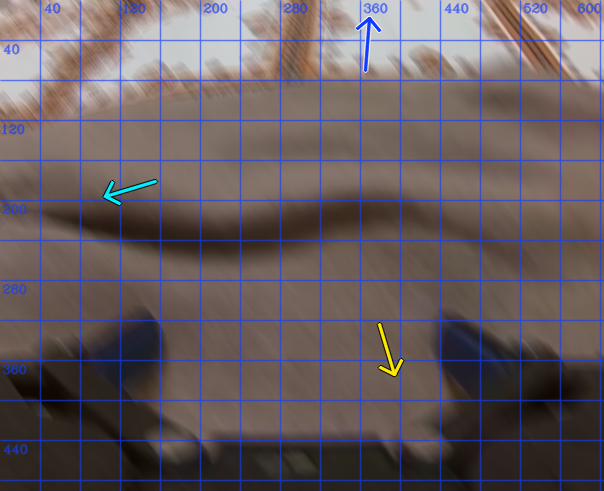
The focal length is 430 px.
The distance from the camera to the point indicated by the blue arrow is 31.5 cm.
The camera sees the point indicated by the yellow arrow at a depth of 13.9 cm.
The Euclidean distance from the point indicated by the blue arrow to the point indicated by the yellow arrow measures 29.0 cm.
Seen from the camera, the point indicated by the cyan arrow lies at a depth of 15.7 cm.
